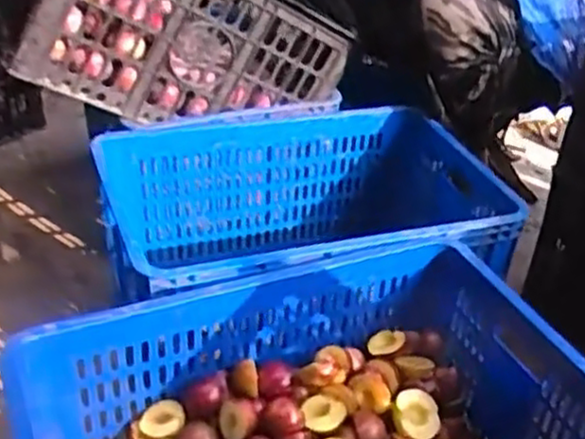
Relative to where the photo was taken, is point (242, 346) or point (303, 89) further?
point (303, 89)

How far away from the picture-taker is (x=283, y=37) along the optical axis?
1197mm

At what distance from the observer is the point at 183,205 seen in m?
1.214

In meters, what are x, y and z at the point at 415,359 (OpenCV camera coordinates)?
(0.161, 0.184, 0.952)

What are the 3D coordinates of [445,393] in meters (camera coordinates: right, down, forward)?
(0.196, 0.224, 0.926)

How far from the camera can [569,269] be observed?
1198 mm

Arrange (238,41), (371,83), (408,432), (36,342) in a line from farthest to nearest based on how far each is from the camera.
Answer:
(371,83) > (238,41) > (408,432) > (36,342)

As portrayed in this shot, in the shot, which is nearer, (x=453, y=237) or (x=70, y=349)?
(x=70, y=349)

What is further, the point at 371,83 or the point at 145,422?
the point at 371,83

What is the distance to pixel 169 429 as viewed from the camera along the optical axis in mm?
844

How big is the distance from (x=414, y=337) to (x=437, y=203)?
1.278ft

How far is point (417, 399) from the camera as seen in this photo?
861mm

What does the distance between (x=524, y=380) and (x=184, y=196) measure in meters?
0.618

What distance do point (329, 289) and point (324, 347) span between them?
8.6 cm

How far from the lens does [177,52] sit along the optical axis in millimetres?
1137

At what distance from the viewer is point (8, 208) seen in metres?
1.463

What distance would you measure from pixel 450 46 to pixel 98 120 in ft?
1.877

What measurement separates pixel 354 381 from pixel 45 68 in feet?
2.026

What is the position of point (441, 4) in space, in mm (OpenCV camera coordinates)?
(231, -333, 1120)

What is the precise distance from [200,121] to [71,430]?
516 millimetres

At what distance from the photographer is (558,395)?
802mm

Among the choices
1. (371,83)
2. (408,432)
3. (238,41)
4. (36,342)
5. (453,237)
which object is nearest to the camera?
(36,342)

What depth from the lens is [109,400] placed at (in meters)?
0.830
